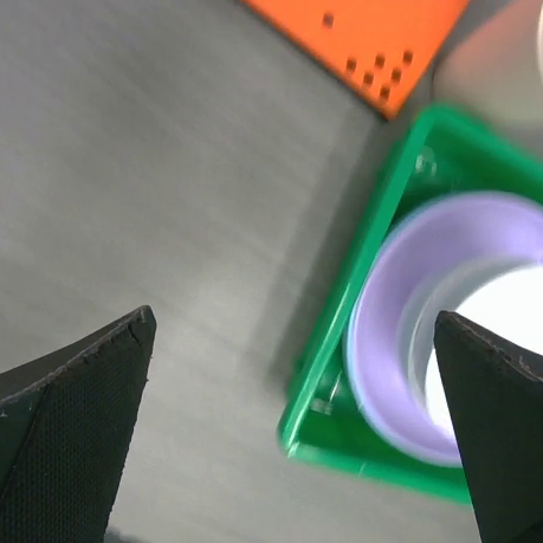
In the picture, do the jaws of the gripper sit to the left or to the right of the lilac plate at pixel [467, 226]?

left

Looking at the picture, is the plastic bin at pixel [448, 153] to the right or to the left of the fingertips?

right

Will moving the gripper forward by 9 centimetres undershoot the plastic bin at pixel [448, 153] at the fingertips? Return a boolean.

true

